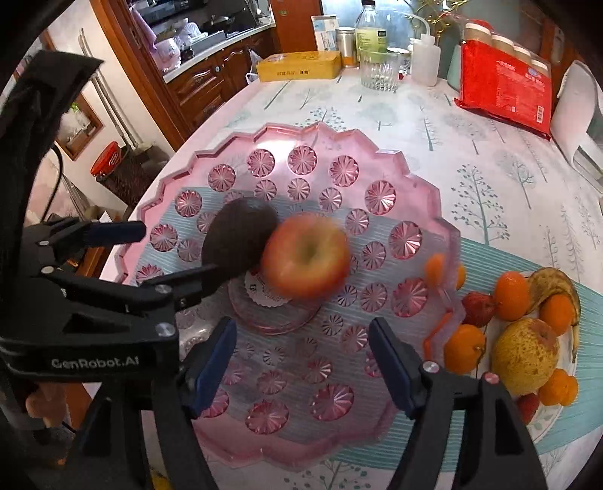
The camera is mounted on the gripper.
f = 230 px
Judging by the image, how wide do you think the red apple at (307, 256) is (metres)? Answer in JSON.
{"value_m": 0.061}

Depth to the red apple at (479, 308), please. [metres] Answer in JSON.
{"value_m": 0.146}

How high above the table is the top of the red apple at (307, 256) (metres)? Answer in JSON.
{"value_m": 0.065}

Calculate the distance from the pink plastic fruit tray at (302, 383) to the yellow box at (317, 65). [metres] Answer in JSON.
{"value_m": 0.545}

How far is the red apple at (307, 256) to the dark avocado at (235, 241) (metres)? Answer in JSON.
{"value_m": 0.061}

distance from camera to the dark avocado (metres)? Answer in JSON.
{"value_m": 0.171}

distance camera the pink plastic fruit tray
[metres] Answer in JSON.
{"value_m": 0.142}

